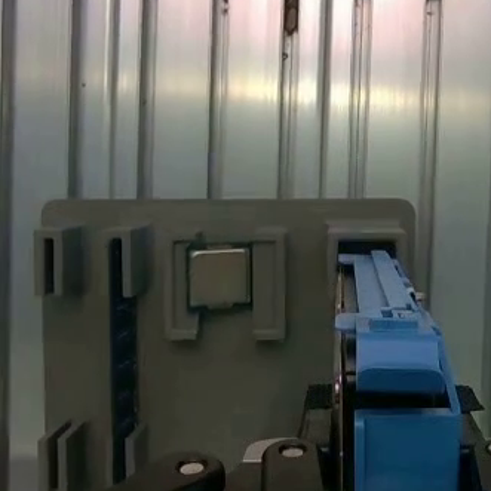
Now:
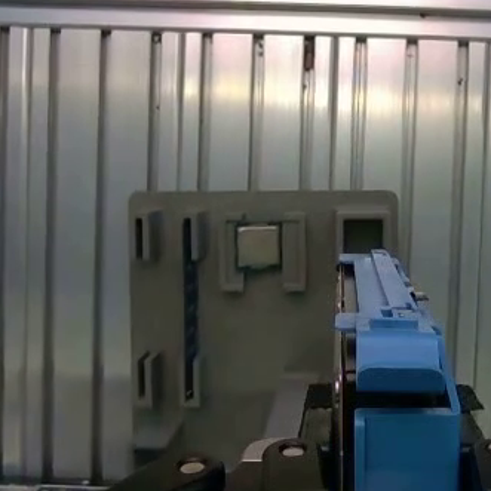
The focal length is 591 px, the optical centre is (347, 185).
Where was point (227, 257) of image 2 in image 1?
[175, 292]
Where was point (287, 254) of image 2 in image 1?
[259, 288]
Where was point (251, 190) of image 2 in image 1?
[210, 199]
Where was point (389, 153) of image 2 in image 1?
[402, 155]
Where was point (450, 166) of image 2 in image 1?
[486, 166]
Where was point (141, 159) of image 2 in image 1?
[60, 156]
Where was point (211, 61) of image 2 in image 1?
[156, 22]
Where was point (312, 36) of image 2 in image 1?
out of view
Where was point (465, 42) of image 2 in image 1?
out of view
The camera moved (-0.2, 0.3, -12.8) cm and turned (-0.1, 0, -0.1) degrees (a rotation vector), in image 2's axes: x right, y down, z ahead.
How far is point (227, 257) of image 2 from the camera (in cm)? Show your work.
In image 1: (175, 292)
Lens distortion: small
With the camera's turn undone = (175, 292) rotated by (0.1, 0, 0.1) degrees = (175, 291)
Disparity in x = 175 - 227 = -52 px
Pixels from centre = 175 - 347 = -172 px
Depth = (focal length * move right - pixels from centre * move ahead) / disparity = (591 * (-0.2) - (-172) * (-12.8)) / (-52) = (-118.2 - 2201.6) / (-52) = -2319.8 / (-52) = 44.6 cm
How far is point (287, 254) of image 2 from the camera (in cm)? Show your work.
In image 1: (259, 288)
Lens distortion: small
With the camera's turn undone = (259, 288) rotated by (0.1, 0, 0.1) degrees = (259, 287)
Disparity in y = 287 - 254 = 33 px
Pixels from centre = 287 - 185 = 102 px
Depth = (focal length * move down - pixels from centre * move ahead) / disparity = (591 * 0.3 - 102 * (-12.8)) / 33 = (177.3 - (-1305.6)) / 33 = 1482.9 / 33 = 44.9 cm
